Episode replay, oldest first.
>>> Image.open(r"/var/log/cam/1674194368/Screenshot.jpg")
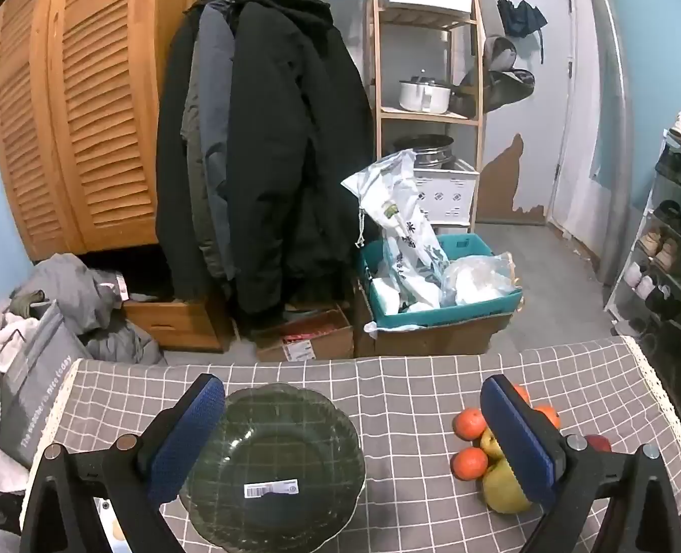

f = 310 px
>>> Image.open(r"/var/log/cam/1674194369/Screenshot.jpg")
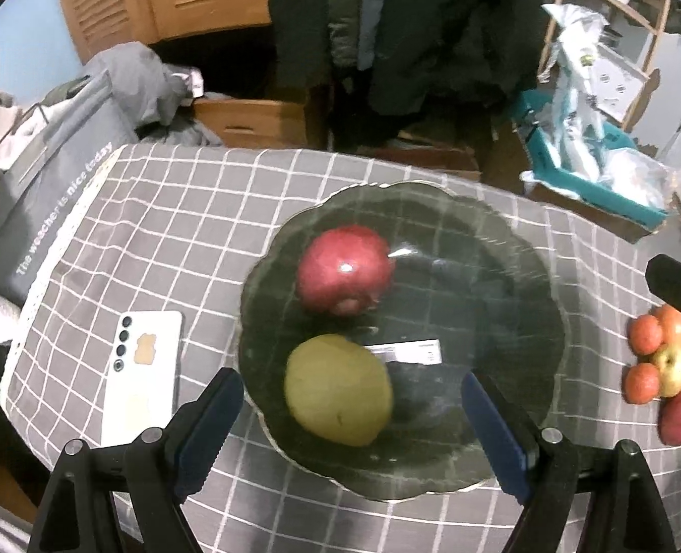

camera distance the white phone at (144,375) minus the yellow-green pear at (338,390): 4 cm
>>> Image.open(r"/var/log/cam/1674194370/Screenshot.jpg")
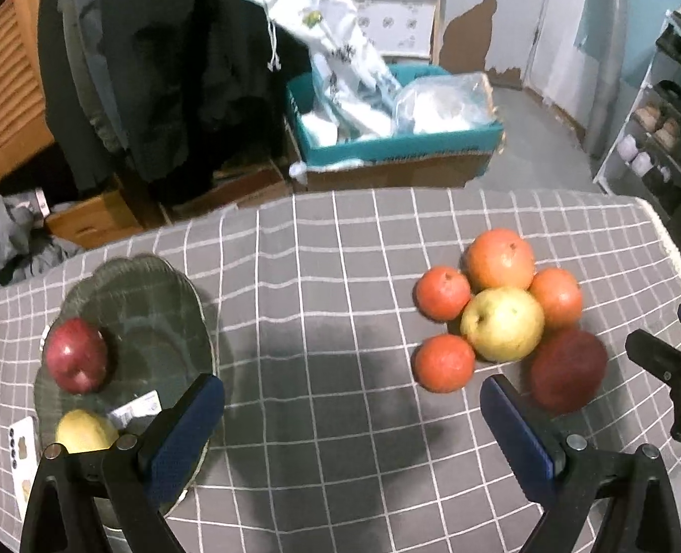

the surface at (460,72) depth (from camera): 132 cm
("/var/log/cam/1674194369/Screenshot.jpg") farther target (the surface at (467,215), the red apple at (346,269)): The surface at (467,215)
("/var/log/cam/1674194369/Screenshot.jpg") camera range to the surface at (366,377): 18 cm
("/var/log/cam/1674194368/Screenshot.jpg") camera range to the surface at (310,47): 53 cm
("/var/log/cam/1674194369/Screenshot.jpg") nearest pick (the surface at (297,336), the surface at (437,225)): The surface at (297,336)
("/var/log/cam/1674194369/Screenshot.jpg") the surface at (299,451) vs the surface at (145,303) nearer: The surface at (299,451)
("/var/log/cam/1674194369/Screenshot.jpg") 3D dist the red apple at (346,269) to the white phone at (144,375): 19 cm
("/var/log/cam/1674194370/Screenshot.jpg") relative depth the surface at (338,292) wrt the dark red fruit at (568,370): 8 cm
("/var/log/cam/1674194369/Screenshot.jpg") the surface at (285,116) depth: 66 cm
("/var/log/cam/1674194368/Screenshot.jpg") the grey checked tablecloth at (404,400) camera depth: 41 cm
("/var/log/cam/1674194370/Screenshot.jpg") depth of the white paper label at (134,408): 22 cm
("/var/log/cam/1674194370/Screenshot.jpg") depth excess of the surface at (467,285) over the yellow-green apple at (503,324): 4 cm
